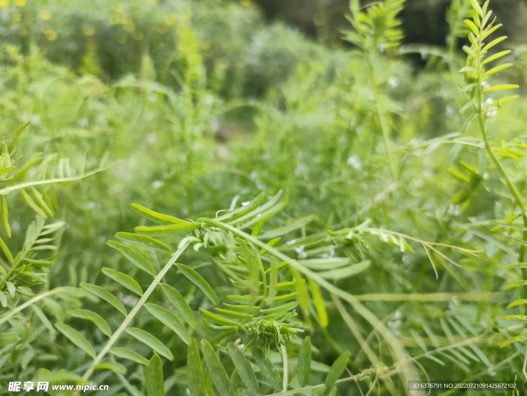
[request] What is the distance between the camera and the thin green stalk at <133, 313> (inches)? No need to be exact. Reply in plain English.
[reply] 3 inches.
